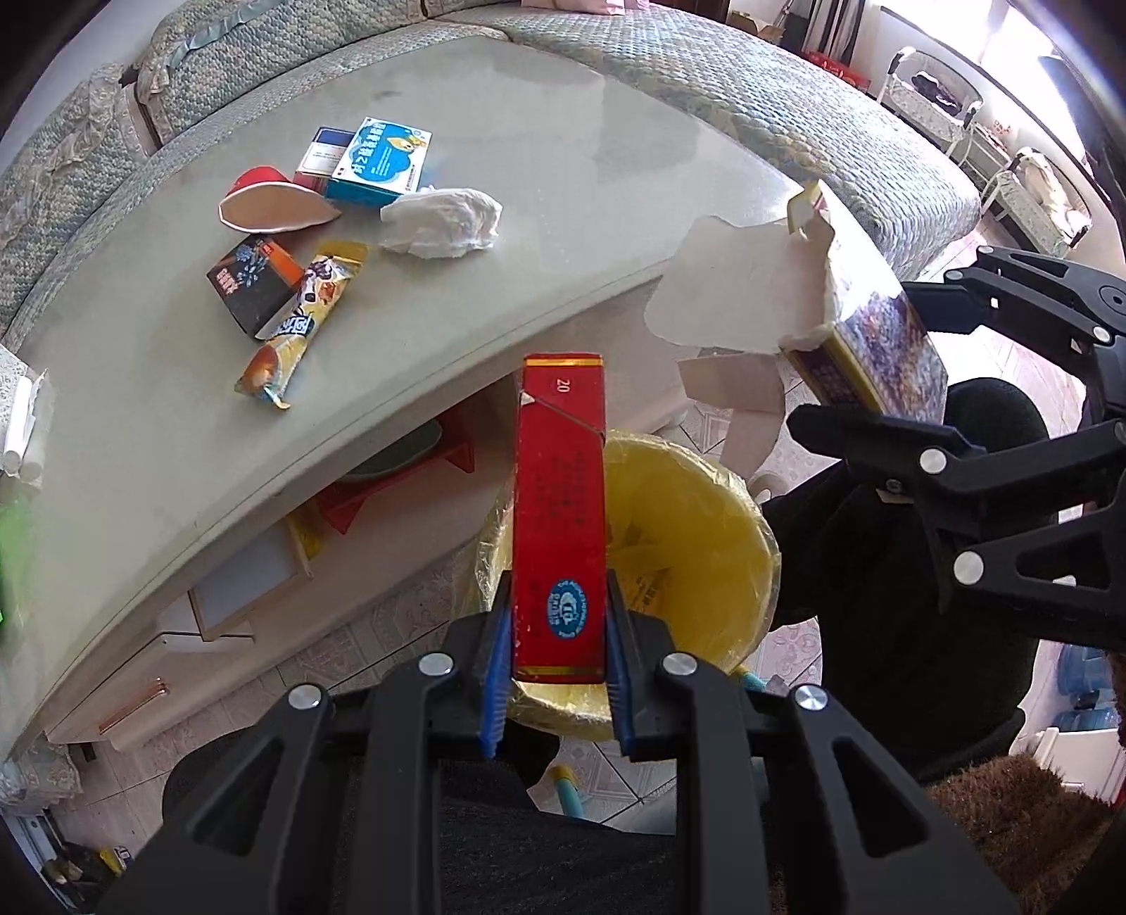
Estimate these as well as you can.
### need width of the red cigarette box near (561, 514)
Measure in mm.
22mm.

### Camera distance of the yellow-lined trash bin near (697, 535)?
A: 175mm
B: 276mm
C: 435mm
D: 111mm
C

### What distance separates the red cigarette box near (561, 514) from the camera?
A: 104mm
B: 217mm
A

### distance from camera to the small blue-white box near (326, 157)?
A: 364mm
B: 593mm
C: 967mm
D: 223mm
D

